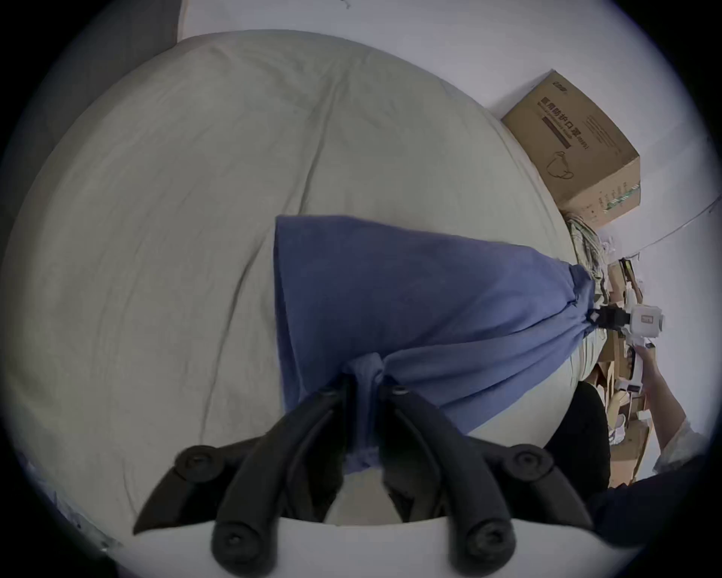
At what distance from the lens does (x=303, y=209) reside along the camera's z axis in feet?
0.455

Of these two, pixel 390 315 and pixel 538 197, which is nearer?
pixel 390 315

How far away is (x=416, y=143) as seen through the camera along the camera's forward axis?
0.741 ft

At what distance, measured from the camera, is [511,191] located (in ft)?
1.055

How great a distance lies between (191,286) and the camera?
0.099 meters

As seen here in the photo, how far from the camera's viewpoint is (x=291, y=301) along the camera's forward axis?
0.123 m

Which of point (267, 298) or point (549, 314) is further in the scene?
point (549, 314)

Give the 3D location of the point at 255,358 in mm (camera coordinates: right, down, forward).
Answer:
(-58, 38, 105)

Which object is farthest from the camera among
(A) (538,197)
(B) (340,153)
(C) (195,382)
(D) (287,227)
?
(A) (538,197)

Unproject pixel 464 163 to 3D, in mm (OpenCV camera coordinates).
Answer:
(156, -192, 263)

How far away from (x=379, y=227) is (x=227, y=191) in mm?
116

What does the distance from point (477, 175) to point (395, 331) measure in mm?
284

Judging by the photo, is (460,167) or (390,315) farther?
(460,167)

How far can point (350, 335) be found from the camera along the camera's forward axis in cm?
13.0

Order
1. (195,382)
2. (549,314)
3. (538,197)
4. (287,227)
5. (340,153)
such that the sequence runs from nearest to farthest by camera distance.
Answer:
(195,382) → (287,227) → (340,153) → (549,314) → (538,197)

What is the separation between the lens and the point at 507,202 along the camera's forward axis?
287 millimetres

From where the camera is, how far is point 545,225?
369 millimetres

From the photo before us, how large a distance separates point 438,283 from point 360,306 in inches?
2.81

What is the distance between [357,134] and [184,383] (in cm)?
25.8

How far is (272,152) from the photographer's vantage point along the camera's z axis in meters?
0.144

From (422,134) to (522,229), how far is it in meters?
0.221

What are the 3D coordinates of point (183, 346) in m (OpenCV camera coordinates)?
(-0.098, 0.031, 0.089)

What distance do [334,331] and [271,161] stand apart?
0.140 m
